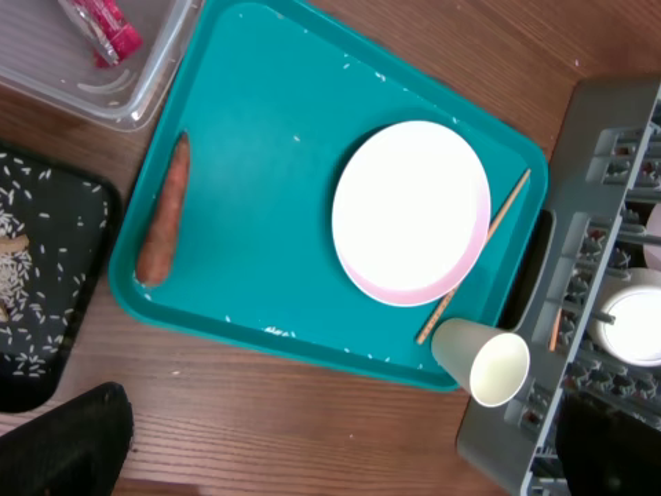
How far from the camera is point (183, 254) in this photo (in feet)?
1.283

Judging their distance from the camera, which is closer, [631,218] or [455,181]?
[455,181]

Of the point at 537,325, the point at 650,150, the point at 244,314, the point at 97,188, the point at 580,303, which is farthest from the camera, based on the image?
the point at 650,150

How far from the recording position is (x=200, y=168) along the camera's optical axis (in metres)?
0.384

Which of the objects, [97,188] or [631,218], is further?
[631,218]

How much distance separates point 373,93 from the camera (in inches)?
16.96

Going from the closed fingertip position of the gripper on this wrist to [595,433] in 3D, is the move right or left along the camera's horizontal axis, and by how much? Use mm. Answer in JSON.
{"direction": "right", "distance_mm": 46}

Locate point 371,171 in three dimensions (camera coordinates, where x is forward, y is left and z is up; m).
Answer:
(0.438, -0.040, 0.075)

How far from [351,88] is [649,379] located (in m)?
0.605

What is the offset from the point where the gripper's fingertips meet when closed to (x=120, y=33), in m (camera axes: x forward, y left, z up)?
(0.209, 0.143, 0.178)

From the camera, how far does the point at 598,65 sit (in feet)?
1.761

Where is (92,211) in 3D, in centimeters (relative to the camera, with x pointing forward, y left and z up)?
(35.9, 18.8, 2.9)

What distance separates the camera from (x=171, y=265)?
37.1 centimetres

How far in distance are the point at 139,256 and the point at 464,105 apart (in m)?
0.343

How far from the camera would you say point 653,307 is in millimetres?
504

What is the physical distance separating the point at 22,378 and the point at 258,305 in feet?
0.638

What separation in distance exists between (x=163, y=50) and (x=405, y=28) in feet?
0.761

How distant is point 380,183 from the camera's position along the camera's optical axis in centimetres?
44.5

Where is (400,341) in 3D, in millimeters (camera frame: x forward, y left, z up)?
(492, -77, -103)

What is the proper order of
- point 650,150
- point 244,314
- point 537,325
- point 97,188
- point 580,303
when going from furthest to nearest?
point 650,150 → point 537,325 → point 580,303 → point 244,314 → point 97,188

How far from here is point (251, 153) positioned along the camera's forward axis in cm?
39.8

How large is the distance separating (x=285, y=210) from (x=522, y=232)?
0.942 ft

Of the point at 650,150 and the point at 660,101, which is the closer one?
the point at 660,101

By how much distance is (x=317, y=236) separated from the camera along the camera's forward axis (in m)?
0.435

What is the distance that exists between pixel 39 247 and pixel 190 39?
200mm

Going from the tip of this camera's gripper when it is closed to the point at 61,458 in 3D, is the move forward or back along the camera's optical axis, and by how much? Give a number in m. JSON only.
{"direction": "back", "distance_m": 0.021}

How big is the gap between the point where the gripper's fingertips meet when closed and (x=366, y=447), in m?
0.454
